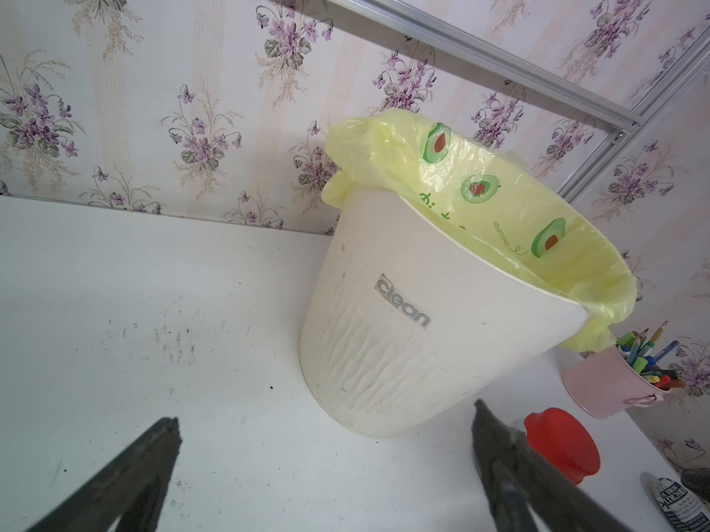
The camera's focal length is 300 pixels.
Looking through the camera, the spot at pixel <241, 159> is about 51 cm away.
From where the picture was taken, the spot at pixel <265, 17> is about 39 cm away.
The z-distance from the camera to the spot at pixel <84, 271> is 38 cm.
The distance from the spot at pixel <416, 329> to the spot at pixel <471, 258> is 8 cm.
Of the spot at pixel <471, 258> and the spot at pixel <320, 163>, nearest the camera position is the spot at pixel <471, 258>.
